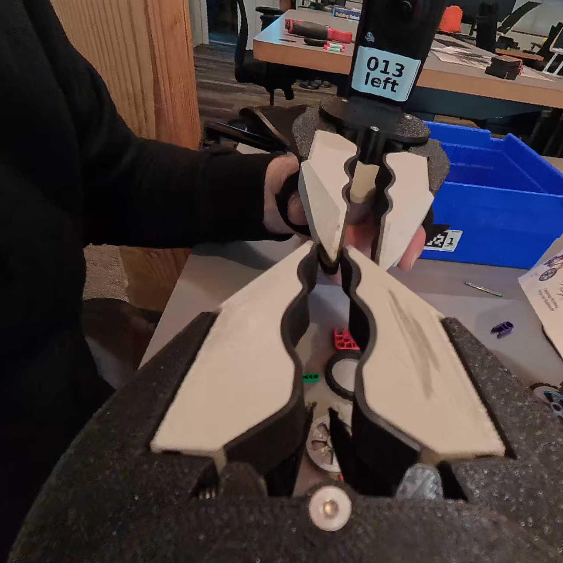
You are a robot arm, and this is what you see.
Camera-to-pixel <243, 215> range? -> It's about 33.5 cm away.
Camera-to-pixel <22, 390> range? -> It's about 23.0 cm away.
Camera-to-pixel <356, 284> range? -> It's about 11.5 cm away.
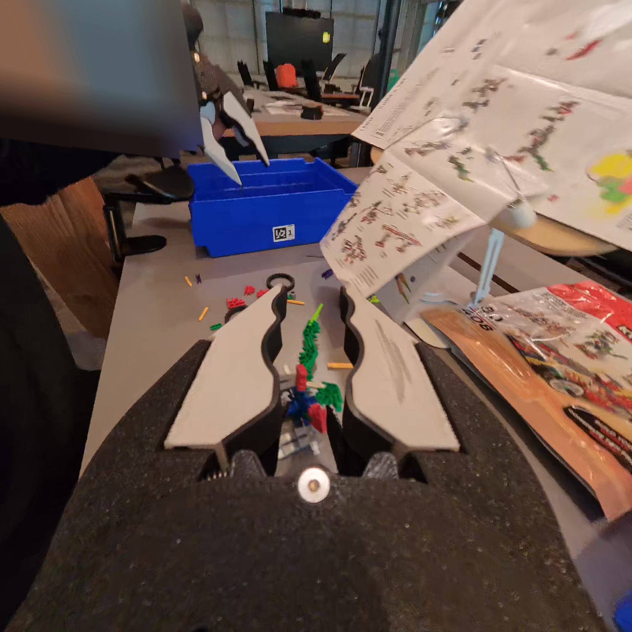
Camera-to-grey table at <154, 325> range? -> It's about 35.0 cm away.
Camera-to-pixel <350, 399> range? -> It's about 7.4 cm away.
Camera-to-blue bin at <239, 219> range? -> It's about 43.5 cm away.
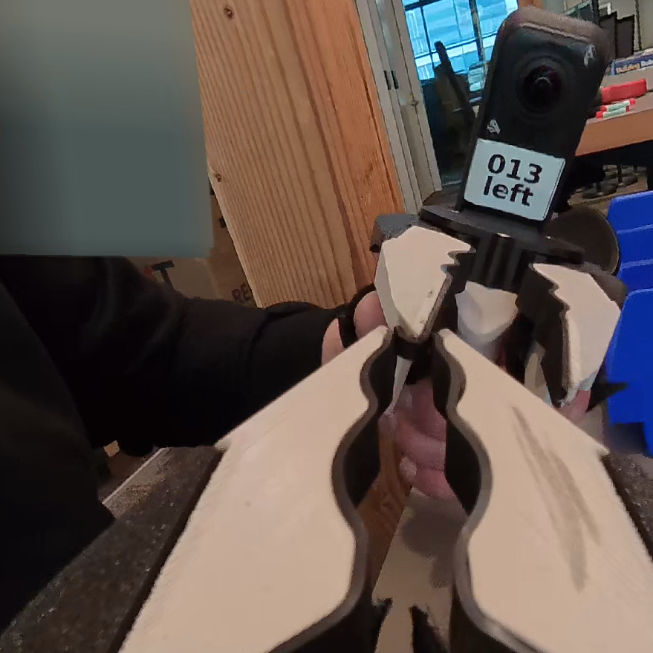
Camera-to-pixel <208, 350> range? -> It's about 43.0 cm away.
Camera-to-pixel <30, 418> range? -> It's about 28.5 cm away.
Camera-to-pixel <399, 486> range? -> It's about 81.8 cm away.
